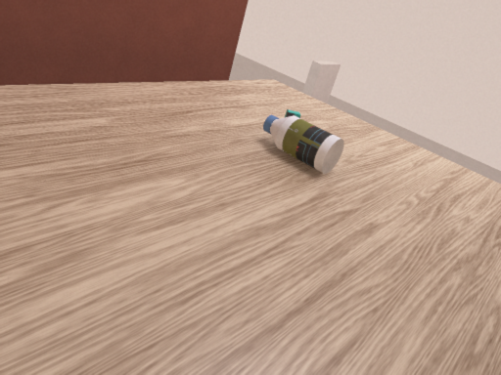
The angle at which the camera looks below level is 26°.
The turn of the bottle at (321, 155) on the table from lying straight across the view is 39°.
